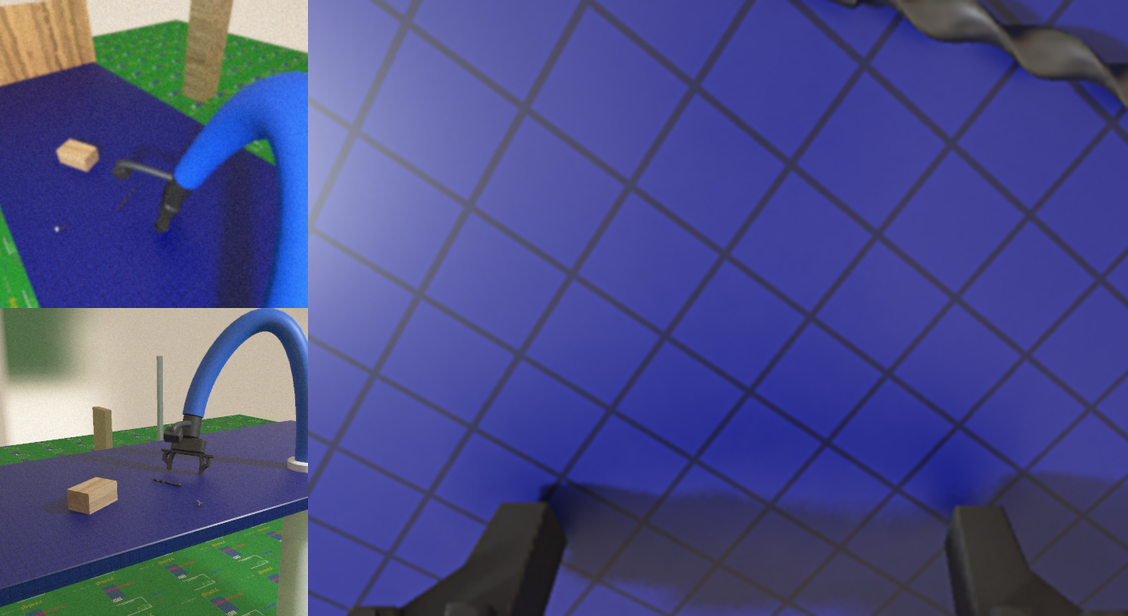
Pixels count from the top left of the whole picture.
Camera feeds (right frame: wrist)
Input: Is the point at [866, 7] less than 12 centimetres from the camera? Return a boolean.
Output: True
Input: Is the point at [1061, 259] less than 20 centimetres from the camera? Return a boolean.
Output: True
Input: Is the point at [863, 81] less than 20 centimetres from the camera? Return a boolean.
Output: True
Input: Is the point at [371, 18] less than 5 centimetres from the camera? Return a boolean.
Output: False
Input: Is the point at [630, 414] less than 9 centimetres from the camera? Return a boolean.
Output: False
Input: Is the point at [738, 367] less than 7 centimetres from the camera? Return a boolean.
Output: False
